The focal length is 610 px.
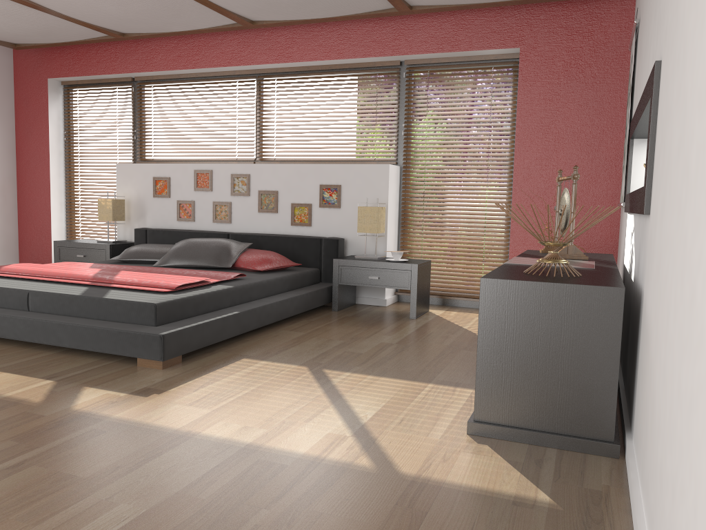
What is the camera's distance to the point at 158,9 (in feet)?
15.7

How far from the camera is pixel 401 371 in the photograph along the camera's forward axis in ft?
10.5

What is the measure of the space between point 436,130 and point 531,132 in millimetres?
821

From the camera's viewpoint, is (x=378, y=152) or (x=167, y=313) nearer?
(x=167, y=313)

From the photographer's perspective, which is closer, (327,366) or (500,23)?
(327,366)

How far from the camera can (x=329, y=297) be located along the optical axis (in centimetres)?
499

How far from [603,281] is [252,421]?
4.76 feet

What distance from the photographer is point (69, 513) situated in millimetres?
1688

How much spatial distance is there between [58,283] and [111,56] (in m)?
3.26

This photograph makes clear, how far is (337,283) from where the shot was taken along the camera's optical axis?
4.89 metres

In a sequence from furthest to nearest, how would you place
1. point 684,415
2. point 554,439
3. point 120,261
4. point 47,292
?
1. point 120,261
2. point 47,292
3. point 554,439
4. point 684,415

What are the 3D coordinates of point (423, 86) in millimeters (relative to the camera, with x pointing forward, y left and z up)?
(5285, -611, 1541)

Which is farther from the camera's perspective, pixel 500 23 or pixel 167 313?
pixel 500 23

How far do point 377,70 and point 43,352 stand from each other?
3.56m

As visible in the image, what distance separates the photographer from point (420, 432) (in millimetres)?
2360

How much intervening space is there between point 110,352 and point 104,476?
1398 millimetres

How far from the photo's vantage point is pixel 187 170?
585 centimetres

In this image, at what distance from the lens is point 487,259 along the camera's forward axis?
203 inches

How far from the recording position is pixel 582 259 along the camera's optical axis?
3226mm

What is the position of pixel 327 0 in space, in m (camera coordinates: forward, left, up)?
(4.45, 0.18, 1.92)

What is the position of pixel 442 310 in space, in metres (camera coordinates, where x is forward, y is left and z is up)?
(5.07, -0.75, -0.38)

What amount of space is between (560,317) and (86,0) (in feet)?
14.0

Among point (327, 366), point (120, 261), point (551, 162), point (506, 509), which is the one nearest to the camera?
point (506, 509)
